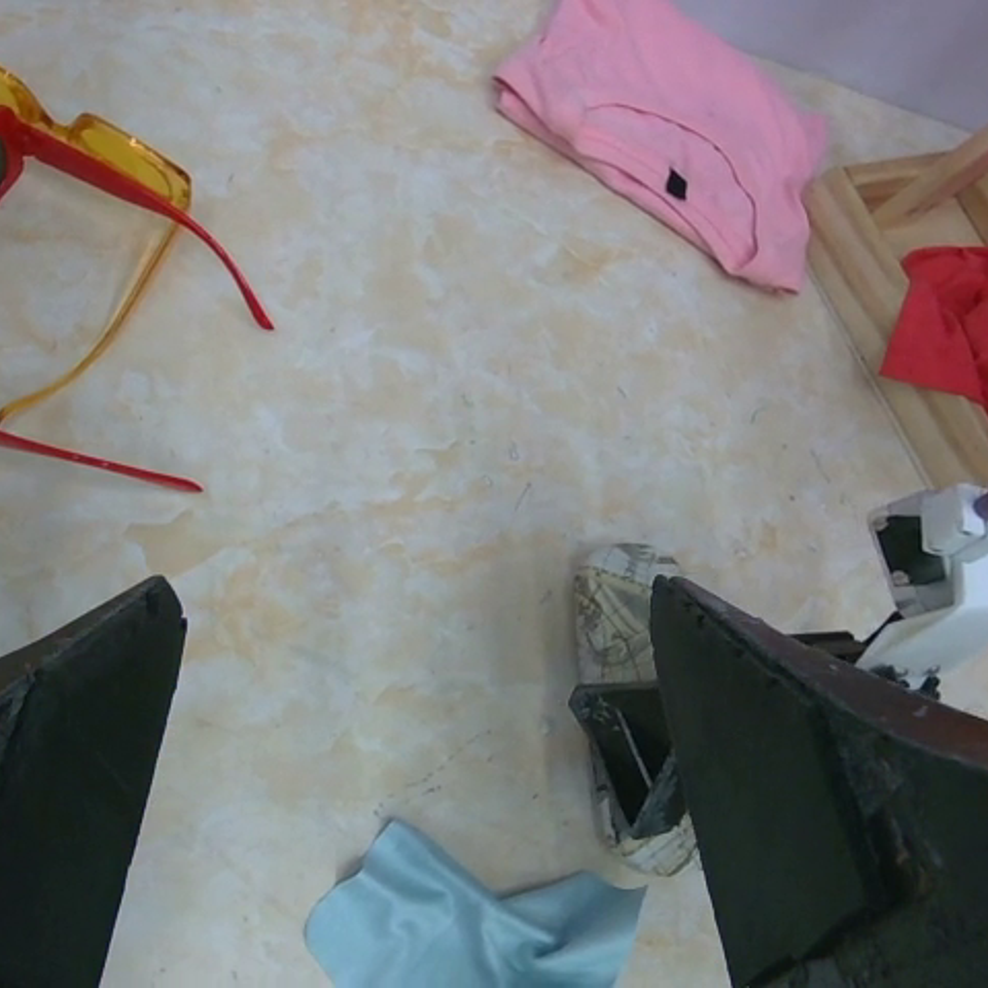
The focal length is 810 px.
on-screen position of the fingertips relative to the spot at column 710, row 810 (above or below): Above.
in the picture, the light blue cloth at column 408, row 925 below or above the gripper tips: Below.
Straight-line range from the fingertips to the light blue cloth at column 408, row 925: 25.0 centimeters.
